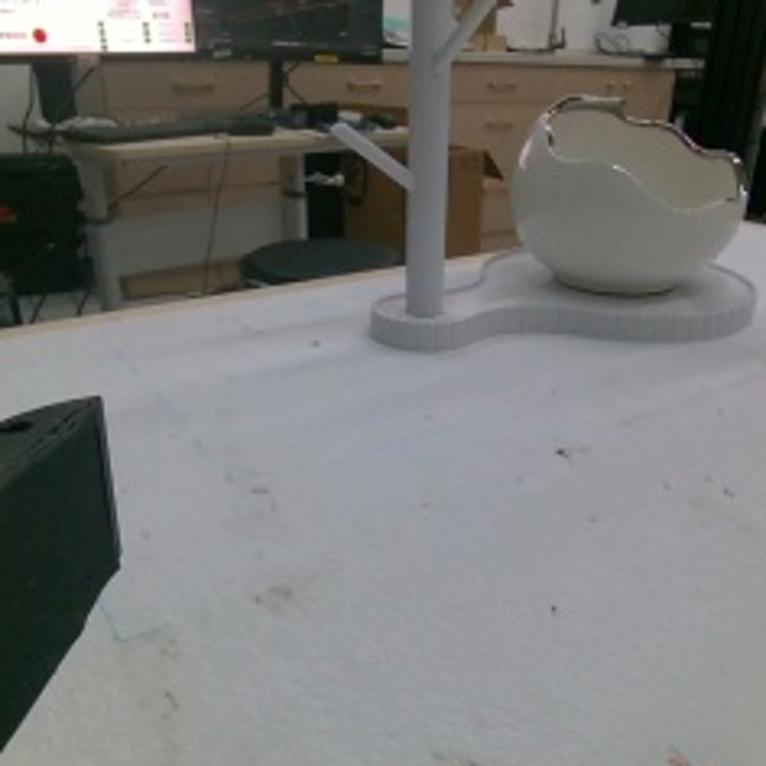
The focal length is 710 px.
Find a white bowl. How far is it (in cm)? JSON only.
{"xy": [631, 202], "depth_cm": 37.0}
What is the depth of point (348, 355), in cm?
36.0
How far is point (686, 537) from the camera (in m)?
0.222
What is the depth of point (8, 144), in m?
2.631
